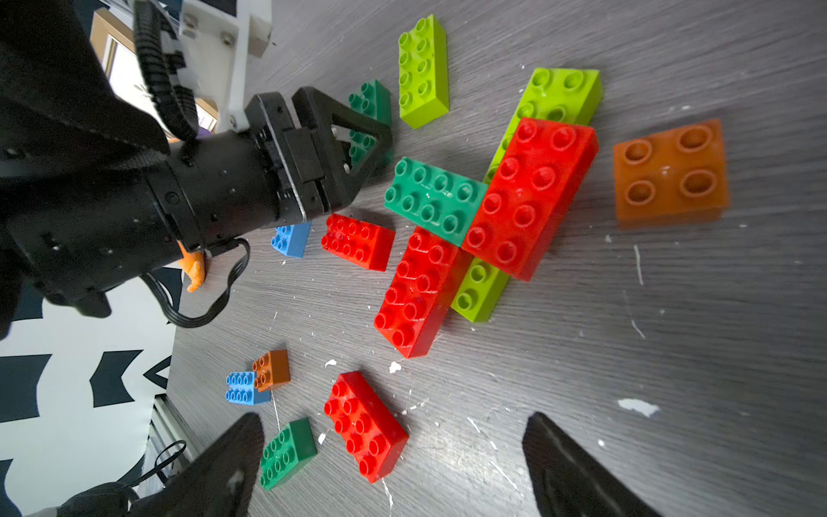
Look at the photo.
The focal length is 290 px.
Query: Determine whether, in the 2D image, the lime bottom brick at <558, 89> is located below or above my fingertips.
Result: Above.
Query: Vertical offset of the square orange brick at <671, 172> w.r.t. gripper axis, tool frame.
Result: Up 0.066 m.
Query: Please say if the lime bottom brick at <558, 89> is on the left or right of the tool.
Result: Right.
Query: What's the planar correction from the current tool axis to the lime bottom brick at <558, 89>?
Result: Right 0.078 m and up 0.095 m.
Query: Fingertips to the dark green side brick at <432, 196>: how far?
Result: Roughly 0.112 m.
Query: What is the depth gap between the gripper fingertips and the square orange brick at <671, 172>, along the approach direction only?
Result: Roughly 0.052 m.
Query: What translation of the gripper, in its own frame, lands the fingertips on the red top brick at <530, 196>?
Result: Right 0.058 m, up 0.054 m and forward 0.066 m.
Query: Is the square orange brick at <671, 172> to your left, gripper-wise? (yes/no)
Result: No.
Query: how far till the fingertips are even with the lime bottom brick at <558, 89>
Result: Roughly 0.102 m.
